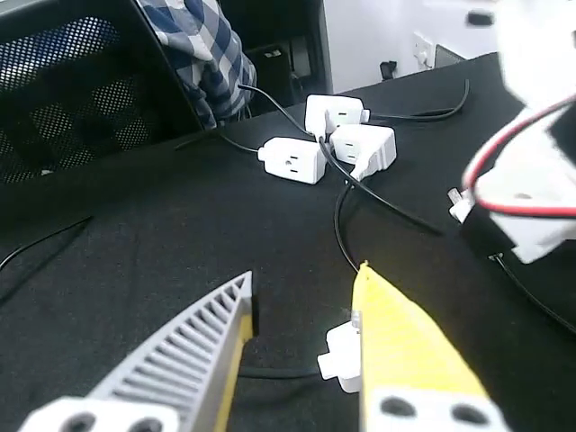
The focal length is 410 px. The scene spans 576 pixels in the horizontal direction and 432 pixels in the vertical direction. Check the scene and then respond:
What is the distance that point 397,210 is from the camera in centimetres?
29.1

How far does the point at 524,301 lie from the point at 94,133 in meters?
0.477

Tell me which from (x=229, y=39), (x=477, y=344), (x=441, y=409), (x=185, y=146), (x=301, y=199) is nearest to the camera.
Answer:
(x=441, y=409)

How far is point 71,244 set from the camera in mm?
337

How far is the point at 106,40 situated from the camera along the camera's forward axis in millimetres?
439

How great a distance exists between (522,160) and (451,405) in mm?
111

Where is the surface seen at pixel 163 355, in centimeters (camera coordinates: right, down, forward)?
(-2.5, 3.1, 8.7)

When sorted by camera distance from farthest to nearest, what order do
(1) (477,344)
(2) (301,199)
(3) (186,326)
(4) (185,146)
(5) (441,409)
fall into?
(4) (185,146) > (2) (301,199) > (1) (477,344) > (3) (186,326) > (5) (441,409)

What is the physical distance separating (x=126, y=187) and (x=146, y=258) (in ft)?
0.355

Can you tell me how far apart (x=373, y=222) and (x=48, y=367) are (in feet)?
0.753

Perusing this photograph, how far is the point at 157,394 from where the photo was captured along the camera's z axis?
76mm

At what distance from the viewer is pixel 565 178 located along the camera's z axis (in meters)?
0.138

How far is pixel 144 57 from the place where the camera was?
0.464 metres

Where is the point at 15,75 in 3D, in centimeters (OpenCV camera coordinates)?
(-27.7, -14.3, 43.1)

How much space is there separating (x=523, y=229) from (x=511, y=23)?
0.080 m

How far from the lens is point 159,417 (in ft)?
0.228

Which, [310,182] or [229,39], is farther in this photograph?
[229,39]

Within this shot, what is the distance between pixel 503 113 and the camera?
0.363 m

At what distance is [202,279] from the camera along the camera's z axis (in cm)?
28.1

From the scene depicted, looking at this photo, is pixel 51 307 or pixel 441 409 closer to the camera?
pixel 441 409

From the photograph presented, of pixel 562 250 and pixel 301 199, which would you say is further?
pixel 301 199

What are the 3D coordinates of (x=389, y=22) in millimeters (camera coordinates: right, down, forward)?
(387, -659, 1437)

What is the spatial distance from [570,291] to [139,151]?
38.8 cm
